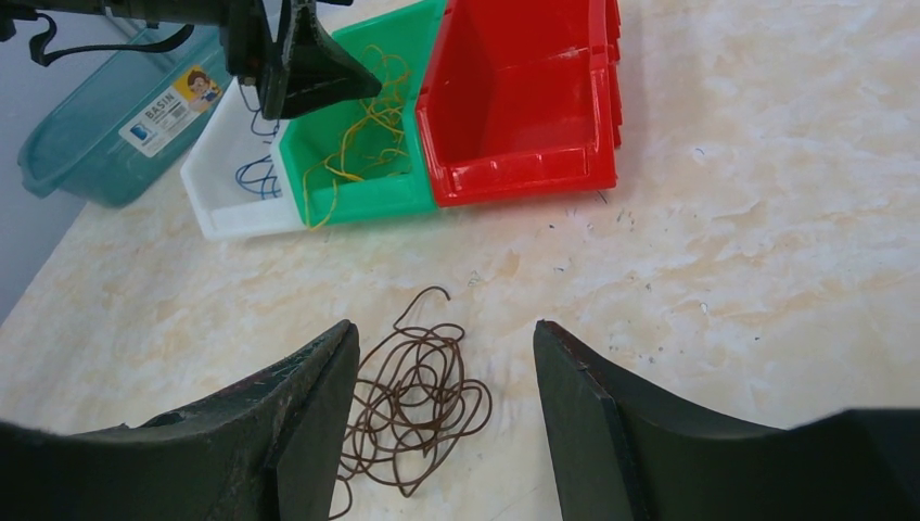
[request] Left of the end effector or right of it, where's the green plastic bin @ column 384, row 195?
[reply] Left
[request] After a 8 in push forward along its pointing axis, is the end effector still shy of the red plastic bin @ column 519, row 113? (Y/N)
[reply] Y
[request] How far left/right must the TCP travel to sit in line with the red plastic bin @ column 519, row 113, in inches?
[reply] 2.1 in to the right
